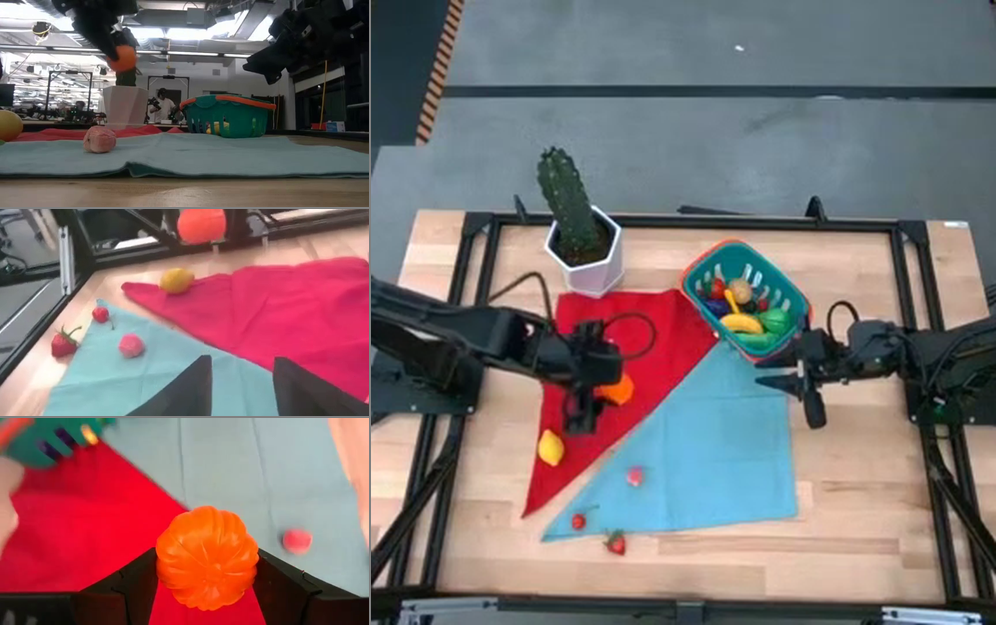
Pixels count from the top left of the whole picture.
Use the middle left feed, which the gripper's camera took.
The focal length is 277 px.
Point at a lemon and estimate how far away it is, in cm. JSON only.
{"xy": [176, 280], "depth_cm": 46.1}
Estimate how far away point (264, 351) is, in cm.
32.6
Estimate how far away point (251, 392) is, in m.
0.28
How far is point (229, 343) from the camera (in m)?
0.35
